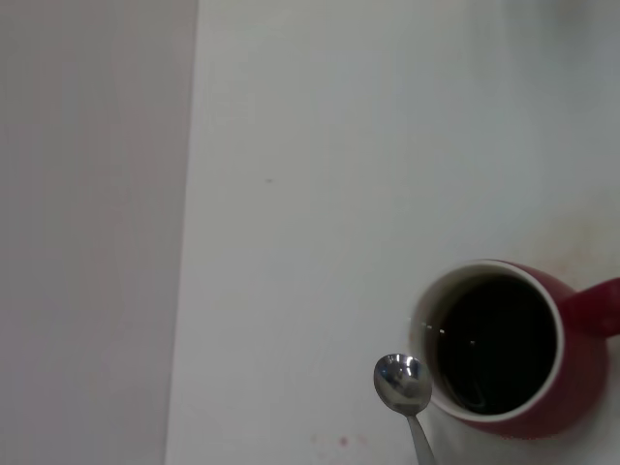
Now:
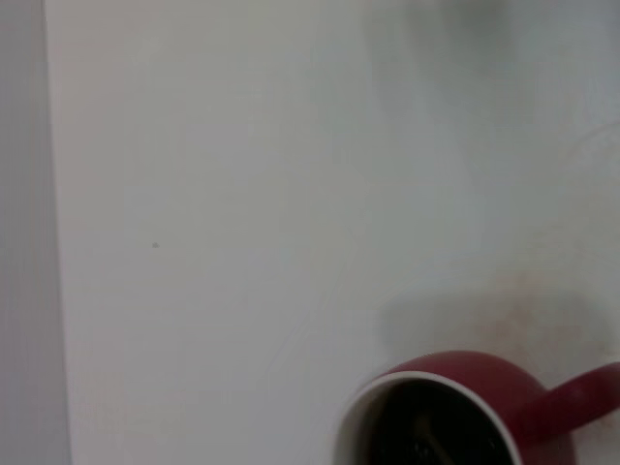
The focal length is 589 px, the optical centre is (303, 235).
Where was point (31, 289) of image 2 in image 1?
[164, 204]
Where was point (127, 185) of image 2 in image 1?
[253, 131]
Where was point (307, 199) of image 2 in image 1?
[408, 151]
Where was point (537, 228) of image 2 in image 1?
[604, 186]
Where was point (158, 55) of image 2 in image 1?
[296, 26]
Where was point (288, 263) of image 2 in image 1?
[383, 202]
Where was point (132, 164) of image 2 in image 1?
[260, 114]
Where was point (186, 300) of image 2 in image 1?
[290, 227]
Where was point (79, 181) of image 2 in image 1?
[212, 125]
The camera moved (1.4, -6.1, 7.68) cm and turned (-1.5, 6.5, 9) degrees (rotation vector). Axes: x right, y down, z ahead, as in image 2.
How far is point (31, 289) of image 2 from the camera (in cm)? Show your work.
Same point in image 1: (164, 204)
Lens distortion: small
Without the rotation = (164, 204) rotated by (1.5, -6.5, -9) degrees = (87, 216)
Shift in y = 216 - 289 = -73 px
Pixels from centre = 216 - 235 = -19 px
Depth = (focal length × move down - pixels from centre × move ahead) / shift = (589 × (-6.1) - (-19) × 7.68) / (-73) = (-3592.9 - (-145.92)) / (-73) = -3446.98 / (-73) = 47.2 cm
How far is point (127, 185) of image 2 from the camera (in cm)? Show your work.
Same point in image 1: (253, 131)
Lens distortion: small
Without the rotation = (253, 131) rotated by (1.5, -6.5, -9) degrees = (167, 128)
Shift in y = 128 - 185 = -57 px
Pixels from centre = 128 - 235 = -107 px
Depth = (focal length × move down - pixels from centre × move ahead) / shift = (589 × (-6.1) - (-107) × 7.68) / (-57) = (-3592.9 - (-821.76)) / (-57) = -2771.14 / (-57) = 48.6 cm
